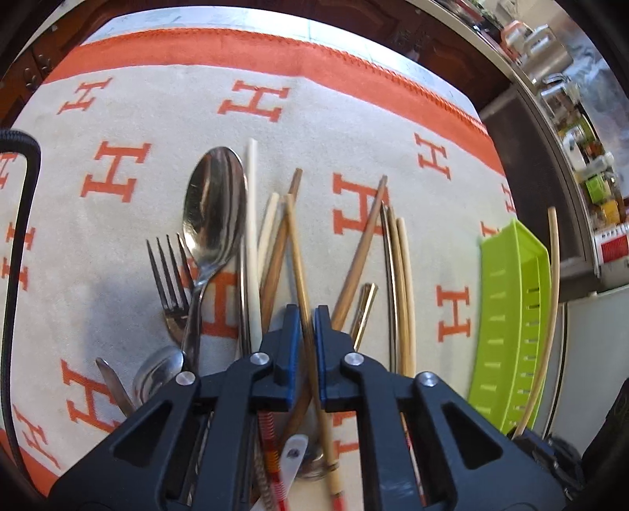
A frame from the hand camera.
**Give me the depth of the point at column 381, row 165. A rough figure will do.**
18 cm

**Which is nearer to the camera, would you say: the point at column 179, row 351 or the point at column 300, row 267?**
the point at column 179, row 351

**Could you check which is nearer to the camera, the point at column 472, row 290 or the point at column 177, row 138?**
the point at column 177, row 138

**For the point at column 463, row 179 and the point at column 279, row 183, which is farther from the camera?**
the point at column 463, row 179

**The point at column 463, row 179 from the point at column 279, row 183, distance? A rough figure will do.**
20 cm

